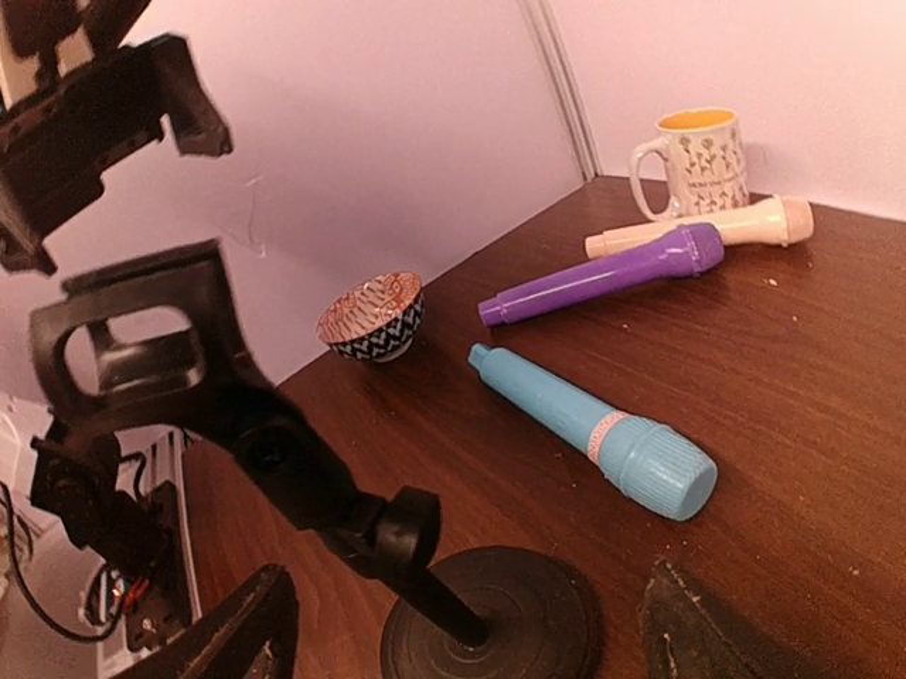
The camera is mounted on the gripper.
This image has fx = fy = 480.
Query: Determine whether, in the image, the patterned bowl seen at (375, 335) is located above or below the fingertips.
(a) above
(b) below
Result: a
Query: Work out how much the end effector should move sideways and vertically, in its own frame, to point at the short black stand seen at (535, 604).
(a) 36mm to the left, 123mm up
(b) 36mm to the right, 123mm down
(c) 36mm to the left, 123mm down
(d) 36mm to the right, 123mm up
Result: b
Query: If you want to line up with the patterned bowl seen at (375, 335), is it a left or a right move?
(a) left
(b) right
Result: a
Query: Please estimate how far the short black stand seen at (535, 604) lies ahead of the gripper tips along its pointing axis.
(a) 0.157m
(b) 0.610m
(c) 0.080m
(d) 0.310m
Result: c
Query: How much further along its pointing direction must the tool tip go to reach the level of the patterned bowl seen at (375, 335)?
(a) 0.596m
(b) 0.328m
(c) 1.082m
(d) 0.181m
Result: b
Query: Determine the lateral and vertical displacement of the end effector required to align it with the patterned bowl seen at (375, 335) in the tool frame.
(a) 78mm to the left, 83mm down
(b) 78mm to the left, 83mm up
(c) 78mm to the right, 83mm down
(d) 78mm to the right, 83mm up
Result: a
